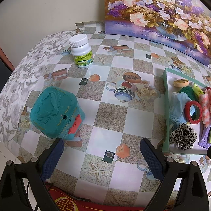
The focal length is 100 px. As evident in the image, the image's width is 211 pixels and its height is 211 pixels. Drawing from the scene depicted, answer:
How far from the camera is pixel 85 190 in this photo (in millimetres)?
154

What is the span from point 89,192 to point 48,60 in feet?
1.56

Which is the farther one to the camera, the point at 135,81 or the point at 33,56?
the point at 33,56

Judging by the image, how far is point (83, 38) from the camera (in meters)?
0.21

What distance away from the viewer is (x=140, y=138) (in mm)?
200

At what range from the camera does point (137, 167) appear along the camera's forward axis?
17.3cm

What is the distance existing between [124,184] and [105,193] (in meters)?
0.04

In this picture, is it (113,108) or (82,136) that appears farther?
(113,108)

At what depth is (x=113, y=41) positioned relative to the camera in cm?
35.9

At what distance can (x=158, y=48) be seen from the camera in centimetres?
33.3

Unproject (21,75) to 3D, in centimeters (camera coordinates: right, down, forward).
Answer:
(-39.5, -15.4, 33.4)

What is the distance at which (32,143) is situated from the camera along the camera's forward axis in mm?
203

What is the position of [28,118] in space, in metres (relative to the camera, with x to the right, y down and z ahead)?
(-0.235, 0.035, 0.236)

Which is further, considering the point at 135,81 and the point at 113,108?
the point at 135,81

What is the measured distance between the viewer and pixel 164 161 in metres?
0.06

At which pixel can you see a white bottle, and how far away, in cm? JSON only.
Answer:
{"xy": [82, 52], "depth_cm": 23.5}

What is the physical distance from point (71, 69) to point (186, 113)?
13.67 inches

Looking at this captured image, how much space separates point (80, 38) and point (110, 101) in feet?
0.60
